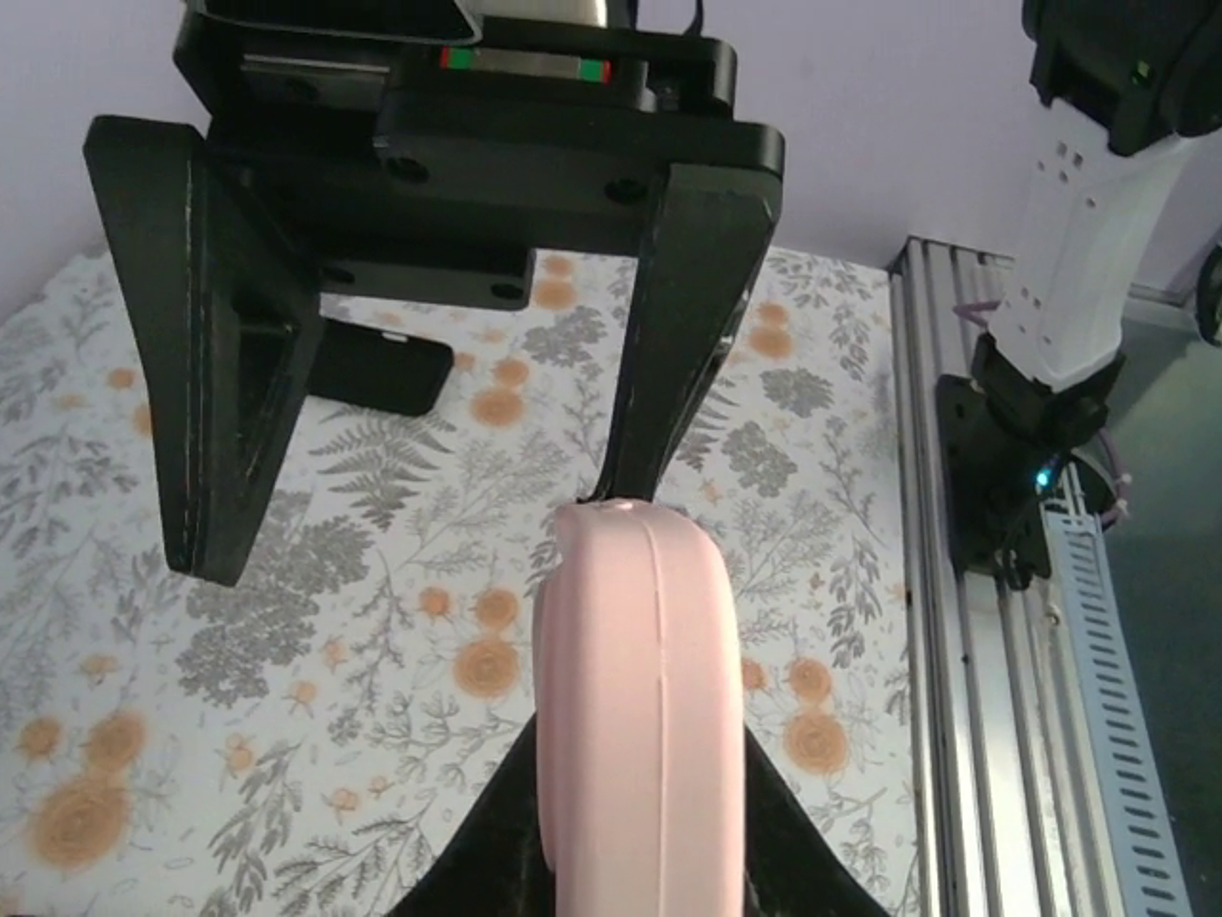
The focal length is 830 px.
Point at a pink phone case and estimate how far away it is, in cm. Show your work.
Location: (640, 682)
Edges: (539, 712), (741, 706)
Apparent span = √((741 - 539)² + (712 - 706)²) = 202 px
Actual span ≈ 1.8 cm
Distance = focal length · actual span / apparent span = 830 · 1.8 / 202 = 7.4 cm
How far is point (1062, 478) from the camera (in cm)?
66.1
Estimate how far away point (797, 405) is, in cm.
68.3
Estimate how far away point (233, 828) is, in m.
0.43
